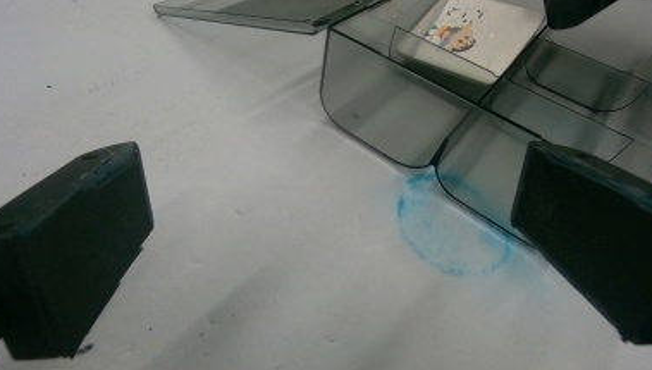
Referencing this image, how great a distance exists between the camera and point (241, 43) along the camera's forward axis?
0.21 metres

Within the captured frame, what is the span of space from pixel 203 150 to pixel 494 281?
0.12 m

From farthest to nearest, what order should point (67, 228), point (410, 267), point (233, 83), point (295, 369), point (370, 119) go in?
point (233, 83) > point (370, 119) > point (410, 267) > point (295, 369) > point (67, 228)

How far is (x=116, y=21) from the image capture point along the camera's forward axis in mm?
207

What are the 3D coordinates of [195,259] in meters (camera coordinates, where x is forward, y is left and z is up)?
(0.125, 0.044, -0.025)

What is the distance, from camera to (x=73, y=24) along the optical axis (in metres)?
0.20

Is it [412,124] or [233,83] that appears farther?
[233,83]

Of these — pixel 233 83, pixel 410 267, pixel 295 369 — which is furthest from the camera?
pixel 233 83

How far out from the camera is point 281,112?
177 mm

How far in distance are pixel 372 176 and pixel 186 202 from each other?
7.6 cm

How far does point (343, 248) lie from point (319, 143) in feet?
0.17

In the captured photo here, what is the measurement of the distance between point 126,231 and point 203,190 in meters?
0.07

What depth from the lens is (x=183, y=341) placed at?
0.354 feet

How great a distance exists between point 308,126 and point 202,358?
10.7 cm

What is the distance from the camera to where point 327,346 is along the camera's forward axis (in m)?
0.11

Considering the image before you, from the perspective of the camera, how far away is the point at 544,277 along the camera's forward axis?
0.14m

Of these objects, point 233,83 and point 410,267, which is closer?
point 410,267

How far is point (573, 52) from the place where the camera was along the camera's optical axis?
0.844 feet

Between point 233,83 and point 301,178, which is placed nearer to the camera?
point 301,178

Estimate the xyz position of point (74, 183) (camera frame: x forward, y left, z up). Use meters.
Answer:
(0.062, 0.043, 0.000)

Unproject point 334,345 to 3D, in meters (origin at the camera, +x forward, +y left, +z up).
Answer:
(0.114, -0.002, -0.049)

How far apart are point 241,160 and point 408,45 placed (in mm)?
113

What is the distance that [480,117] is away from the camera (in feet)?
0.42
